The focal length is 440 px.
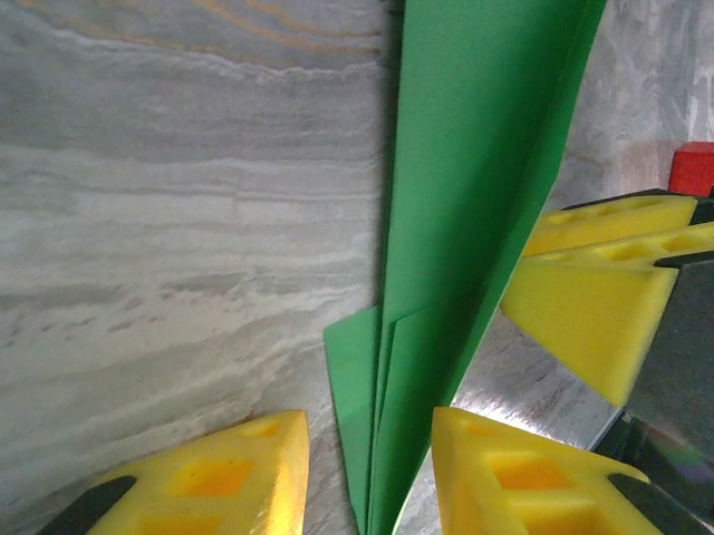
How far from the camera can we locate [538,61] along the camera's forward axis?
11.7 cm

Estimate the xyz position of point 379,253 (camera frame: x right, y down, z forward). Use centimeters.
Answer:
(0.4, -0.4, 10.6)

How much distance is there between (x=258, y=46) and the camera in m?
0.073

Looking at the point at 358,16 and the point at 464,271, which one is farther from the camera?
the point at 464,271

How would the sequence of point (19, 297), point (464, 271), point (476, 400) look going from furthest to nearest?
point (476, 400)
point (464, 271)
point (19, 297)

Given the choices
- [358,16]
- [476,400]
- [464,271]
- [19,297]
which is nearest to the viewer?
[19,297]

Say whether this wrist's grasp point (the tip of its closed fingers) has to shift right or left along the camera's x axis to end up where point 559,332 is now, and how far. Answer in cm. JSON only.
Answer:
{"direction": "right", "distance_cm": 4.9}

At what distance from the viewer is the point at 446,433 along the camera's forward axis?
7.8 cm

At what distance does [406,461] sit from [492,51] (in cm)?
11.4

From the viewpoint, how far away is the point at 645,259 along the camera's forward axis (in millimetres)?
101

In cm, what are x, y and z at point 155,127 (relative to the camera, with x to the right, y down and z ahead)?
(-3.1, -2.1, 6.6)

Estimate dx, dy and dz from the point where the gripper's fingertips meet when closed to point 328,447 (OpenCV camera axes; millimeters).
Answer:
(-10, 11, 18)

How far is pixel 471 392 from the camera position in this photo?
0.516ft

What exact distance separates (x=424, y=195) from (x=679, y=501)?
0.352 meters

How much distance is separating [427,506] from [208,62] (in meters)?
0.154

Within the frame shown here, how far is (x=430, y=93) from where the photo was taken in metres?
0.101

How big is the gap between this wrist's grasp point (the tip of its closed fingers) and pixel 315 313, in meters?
0.028

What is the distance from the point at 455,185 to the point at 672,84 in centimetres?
19.4

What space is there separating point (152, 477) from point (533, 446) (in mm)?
60

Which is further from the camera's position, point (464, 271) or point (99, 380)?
point (464, 271)

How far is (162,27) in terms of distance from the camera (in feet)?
0.207

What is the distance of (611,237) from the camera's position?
132 mm

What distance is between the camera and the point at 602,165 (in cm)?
19.0

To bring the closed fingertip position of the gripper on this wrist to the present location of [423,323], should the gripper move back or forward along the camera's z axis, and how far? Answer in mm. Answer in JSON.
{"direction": "forward", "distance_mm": 27}

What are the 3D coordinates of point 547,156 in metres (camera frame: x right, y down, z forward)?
(0.052, -0.031, 0.123)
